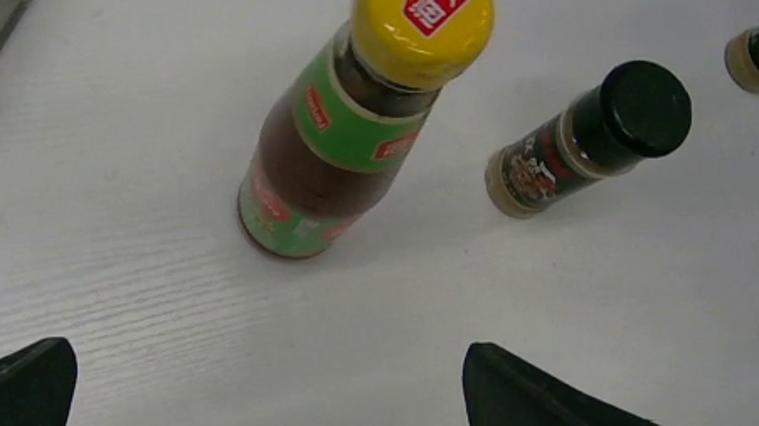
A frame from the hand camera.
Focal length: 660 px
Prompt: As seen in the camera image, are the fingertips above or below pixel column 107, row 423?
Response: Above

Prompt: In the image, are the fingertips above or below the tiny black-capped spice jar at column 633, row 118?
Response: Below

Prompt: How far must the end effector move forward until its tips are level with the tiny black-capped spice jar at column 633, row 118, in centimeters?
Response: About 13.0 centimeters

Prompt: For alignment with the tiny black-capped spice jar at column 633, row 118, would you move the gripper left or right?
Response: Right

